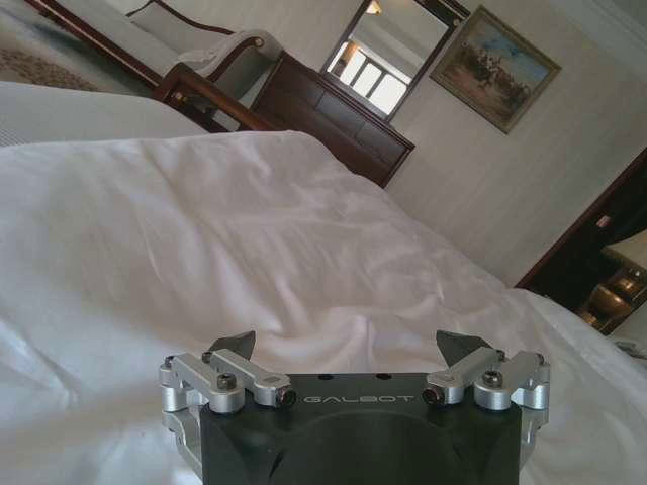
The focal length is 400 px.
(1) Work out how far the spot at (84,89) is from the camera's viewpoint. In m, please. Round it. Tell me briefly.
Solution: Depth: 2.3 m.
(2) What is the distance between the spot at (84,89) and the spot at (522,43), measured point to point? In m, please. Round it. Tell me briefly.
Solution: roughly 3.1 m
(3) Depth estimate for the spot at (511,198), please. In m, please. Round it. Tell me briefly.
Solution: The depth is 3.4 m.
